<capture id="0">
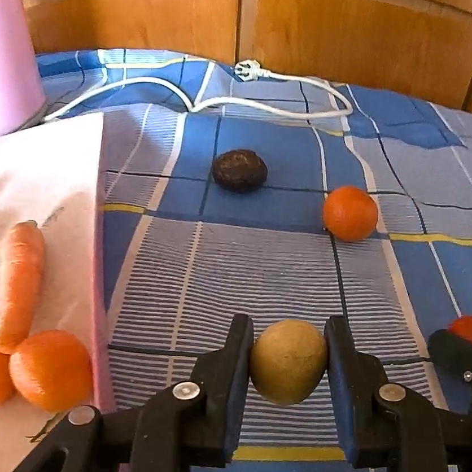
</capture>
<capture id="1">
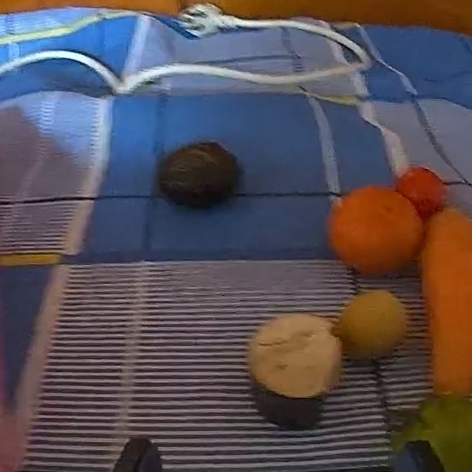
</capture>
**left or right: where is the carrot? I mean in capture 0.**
left

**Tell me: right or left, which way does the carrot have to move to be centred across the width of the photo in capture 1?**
left

